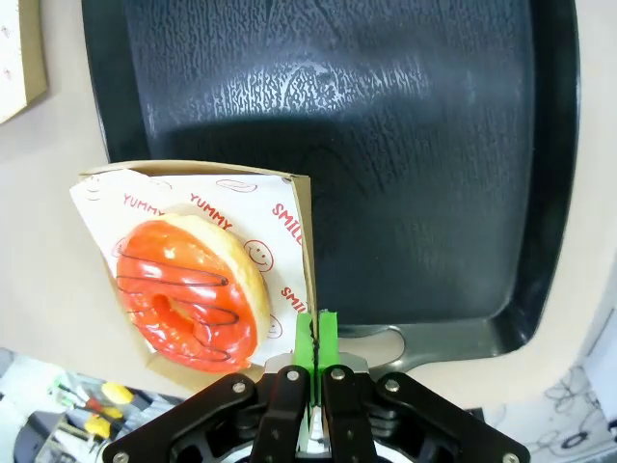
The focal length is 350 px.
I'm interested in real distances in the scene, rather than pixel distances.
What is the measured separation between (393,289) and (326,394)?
158 mm

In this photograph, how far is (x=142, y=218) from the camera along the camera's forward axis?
14.4cm

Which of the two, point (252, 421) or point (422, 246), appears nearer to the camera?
point (252, 421)

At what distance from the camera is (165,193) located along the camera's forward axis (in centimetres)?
13.6

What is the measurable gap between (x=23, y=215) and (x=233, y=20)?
283 mm

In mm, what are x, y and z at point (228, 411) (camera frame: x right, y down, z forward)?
(-24, 48, 88)

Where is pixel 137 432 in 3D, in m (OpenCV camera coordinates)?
(-0.046, 0.050, 0.073)

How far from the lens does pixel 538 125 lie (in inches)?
6.79

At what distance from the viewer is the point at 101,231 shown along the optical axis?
15.0 centimetres

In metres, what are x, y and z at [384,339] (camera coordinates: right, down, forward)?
(0.054, 0.076, 0.257)

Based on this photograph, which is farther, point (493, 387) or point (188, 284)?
point (493, 387)

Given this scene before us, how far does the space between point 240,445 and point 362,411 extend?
4.4cm

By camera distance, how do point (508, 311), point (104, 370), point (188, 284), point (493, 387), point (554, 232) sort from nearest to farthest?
point (188, 284) → point (554, 232) → point (508, 311) → point (493, 387) → point (104, 370)

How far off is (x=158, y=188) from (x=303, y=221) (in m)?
0.062

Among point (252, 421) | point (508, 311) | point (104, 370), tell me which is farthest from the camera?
point (104, 370)

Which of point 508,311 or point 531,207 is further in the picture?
point 508,311

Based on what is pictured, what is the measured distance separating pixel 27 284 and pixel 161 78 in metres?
0.313

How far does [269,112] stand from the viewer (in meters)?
0.194

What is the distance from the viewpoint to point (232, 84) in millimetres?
188

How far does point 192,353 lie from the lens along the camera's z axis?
162mm

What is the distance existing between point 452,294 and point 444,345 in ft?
0.133

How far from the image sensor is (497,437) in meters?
0.069

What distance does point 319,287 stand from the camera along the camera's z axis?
0.247 m
